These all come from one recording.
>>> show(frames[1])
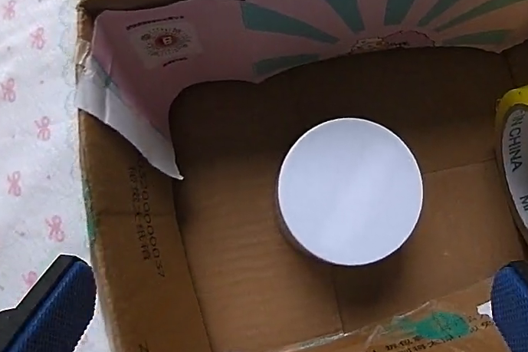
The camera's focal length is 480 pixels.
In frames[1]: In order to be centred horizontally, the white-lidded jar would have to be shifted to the left.
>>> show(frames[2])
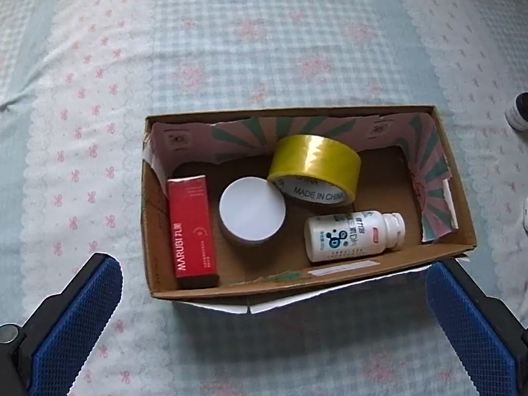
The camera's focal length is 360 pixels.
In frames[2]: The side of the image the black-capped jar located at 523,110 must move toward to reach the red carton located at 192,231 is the left.
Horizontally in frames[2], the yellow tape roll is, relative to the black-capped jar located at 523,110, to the left.
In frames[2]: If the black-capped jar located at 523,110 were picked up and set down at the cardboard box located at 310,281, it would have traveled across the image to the left.
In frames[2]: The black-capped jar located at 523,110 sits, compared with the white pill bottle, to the right in the photo.
